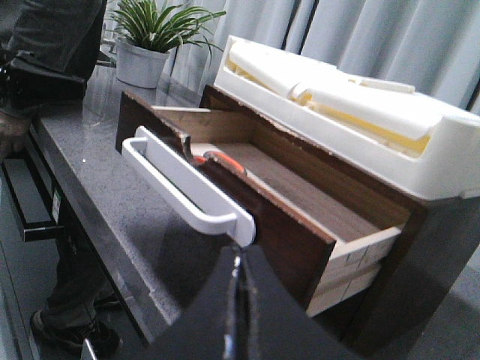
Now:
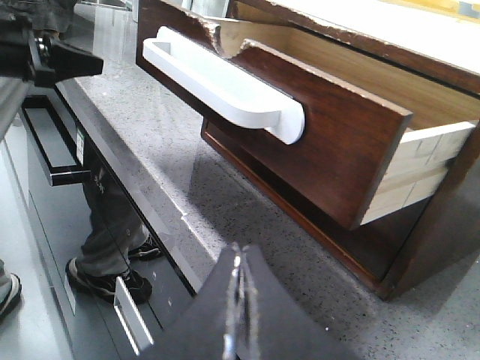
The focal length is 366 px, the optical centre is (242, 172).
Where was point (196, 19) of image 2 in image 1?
[170, 127]
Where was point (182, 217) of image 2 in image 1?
[150, 294]
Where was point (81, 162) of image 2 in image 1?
[56, 220]
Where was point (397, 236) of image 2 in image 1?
[342, 320]
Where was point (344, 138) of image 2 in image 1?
[286, 251]
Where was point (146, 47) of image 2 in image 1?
[125, 148]
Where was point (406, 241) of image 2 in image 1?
[349, 325]
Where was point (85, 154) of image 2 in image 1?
[60, 214]
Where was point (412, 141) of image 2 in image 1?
[340, 256]
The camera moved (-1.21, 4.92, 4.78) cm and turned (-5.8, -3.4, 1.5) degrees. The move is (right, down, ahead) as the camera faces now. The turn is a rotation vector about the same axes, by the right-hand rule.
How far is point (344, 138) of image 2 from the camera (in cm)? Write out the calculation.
In image 1: (286, 251)
Lens distortion: small
With the camera's turn undone = (286, 251) rotated by (5.8, 3.4, -1.5) degrees = (309, 212)
Parallax in y = 212 - 138 = 74 px
Pixels from centre = 212 - 172 = 40 px
Depth = (focal length * move down - pixels from centre * move ahead) / parallax = (366 * 4.92 - 40 * 4.78) / 74 = (1800.72 - 191.2) / 74 = 1609.52 / 74 = 21.8 cm
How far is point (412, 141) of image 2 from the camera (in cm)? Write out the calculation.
In image 1: (340, 256)
Lens distortion: small
With the camera's turn undone = (340, 256) rotated by (5.8, 3.4, -1.5) degrees = (363, 216)
Parallax in y = 216 - 141 = 75 px
Pixels from centre = 216 - 172 = 44 px
Depth = (focal length * move down - pixels from centre * move ahead) / parallax = (366 * 4.92 - 44 * 4.78) / 75 = (1800.72 - 210.32) / 75 = 1590.4 / 75 = 21.2 cm
